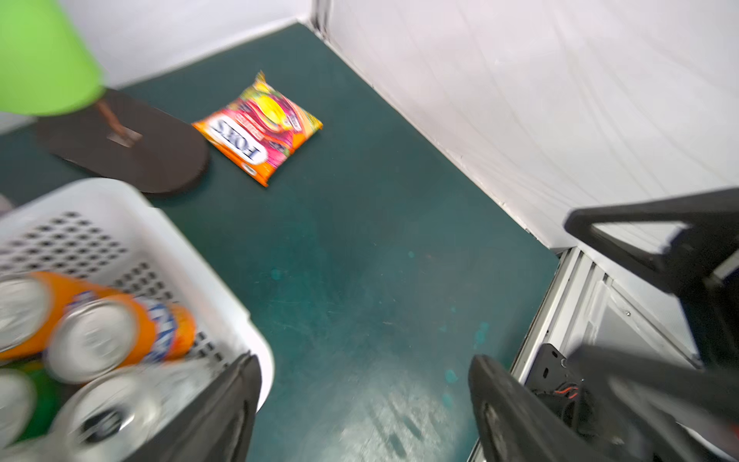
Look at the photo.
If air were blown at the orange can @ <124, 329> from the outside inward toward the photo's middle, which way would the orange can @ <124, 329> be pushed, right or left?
right

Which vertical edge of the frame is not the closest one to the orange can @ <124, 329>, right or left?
right

